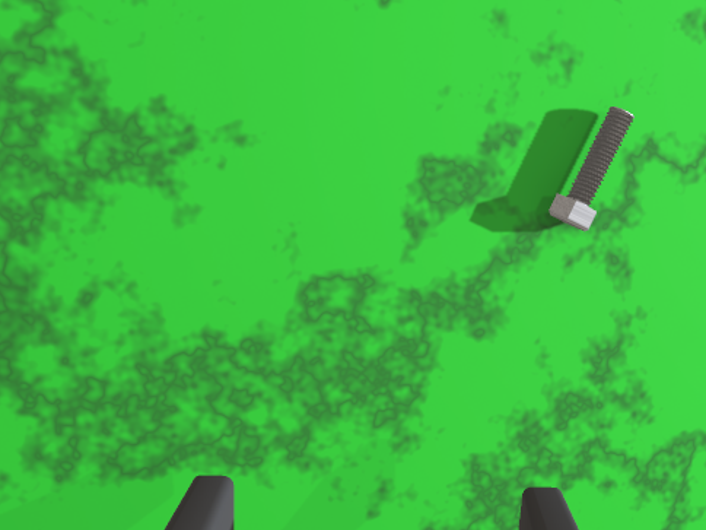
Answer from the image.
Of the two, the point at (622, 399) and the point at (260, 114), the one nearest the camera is the point at (260, 114).
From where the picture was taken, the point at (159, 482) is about 0.204 meters away.
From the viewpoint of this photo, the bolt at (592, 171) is 0.192 meters away.
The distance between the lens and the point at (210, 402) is 0.201 meters.
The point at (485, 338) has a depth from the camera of 0.209 meters.
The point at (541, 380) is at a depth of 0.214 meters.
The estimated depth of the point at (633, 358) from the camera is 0.217 meters.
